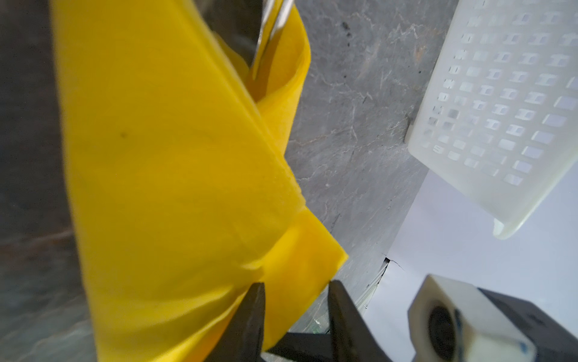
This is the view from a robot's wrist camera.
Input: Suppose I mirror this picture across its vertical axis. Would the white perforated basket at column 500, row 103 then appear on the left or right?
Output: left
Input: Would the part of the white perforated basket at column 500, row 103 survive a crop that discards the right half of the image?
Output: no
